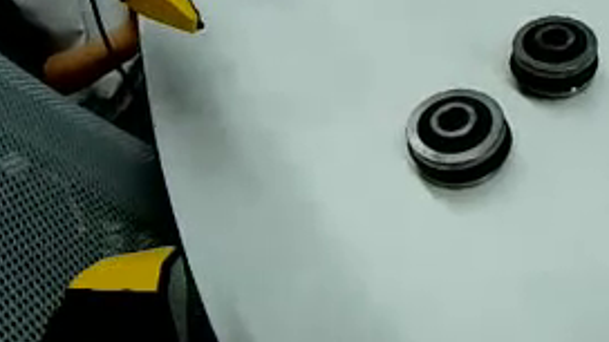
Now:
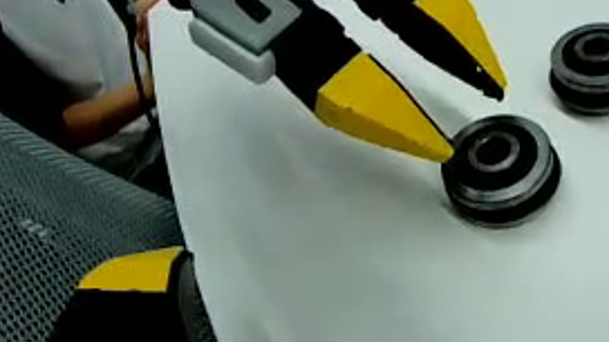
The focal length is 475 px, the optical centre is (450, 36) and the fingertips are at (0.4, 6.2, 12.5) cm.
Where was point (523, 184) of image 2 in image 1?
[477, 150]
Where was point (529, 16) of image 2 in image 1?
[495, 2]
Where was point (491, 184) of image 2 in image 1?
[448, 148]
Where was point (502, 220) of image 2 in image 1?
[455, 180]
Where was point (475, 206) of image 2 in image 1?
[432, 165]
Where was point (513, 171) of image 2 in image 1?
[469, 138]
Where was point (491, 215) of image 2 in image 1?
[445, 175]
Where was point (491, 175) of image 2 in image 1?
[448, 140]
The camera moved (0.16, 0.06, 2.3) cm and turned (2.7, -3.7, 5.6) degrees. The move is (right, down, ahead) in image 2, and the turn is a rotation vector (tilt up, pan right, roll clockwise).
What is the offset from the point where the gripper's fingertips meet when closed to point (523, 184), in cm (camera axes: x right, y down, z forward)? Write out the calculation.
Same point in image 1: (477, 150)
Lens distortion: too large to triangulate
Depth ≈ 15.3 cm
Right of the camera ≈ 2.5 cm
Down from the camera ≈ 5.0 cm
From the fingertips = (right, down, depth) - fingertips = (2.5, 5.0, 15.3) - (0.4, 6.2, 12.5) = (2.1, -1.2, 2.8) cm
Between the fingers? no
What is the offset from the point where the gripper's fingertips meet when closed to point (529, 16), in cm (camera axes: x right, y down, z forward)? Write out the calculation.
Same point in image 1: (495, 2)
Lens distortion: small
With the camera's turn undone = (495, 2) rotated by (-2.7, 3.7, -5.6) degrees = (524, 18)
Disparity in x = 524 - 529 = -5 px, too small to triangulate
Depth ≈ 26.0 cm
Right of the camera = (x - centre x) · depth / focal length = (529 - 450) · 26.0 / 475 = 4.3 cm
Down from the camera = (y - centre y) · depth / focal length = (16 - 36) · 26.0 / 475 = -1.1 cm
From the fingertips = (right, down, depth) - fingertips = (4.3, -1.1, 26.0) - (0.4, 6.2, 12.5) = (3.9, -7.3, 13.5) cm
Between the fingers? no
